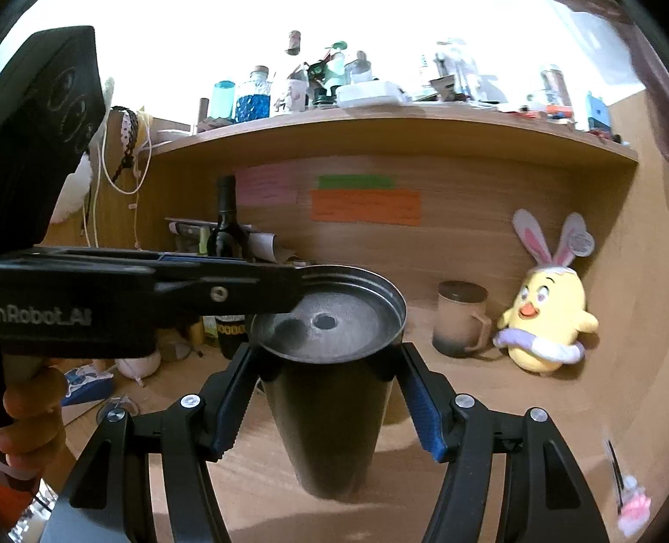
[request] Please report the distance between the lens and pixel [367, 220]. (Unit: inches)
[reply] 19.5 in
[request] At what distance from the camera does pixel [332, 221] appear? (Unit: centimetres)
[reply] 51.5 cm
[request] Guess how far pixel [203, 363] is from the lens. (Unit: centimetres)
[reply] 39.2 cm
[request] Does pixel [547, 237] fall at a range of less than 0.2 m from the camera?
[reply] no
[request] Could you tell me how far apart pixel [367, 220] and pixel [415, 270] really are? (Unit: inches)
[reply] 5.2 in
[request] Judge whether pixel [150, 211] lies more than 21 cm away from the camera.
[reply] yes
